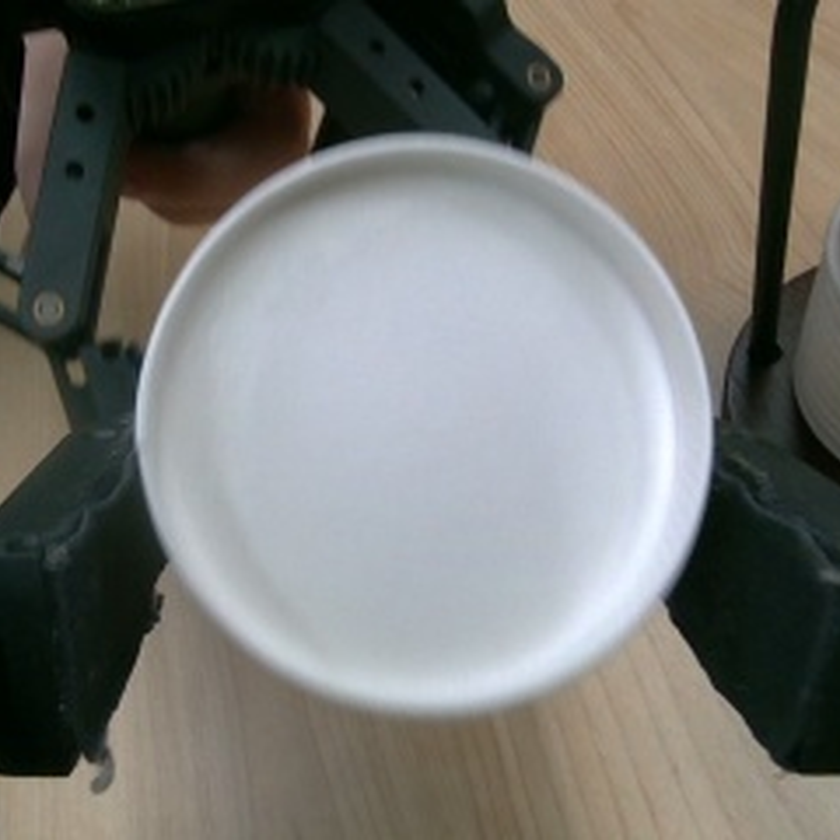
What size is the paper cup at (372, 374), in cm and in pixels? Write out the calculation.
Physical size ~ 5.8 cm
Endpoints: (221, 223), (629, 631)
Apparent size = sqrt((629 - 221)**2 + (631 - 223)**2) = 577 px
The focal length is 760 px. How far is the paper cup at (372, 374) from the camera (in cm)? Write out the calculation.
Depth = focal length * physical size / apparent size = 760 * 5.8 / 577 = 7.6 cm
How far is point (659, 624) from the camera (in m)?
0.196
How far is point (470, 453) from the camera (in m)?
0.076
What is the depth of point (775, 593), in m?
0.071
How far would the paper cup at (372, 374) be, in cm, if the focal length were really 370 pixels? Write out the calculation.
Depth = focal length * physical size / apparent size = 370 * 5.8 / 577 = 3.7 cm
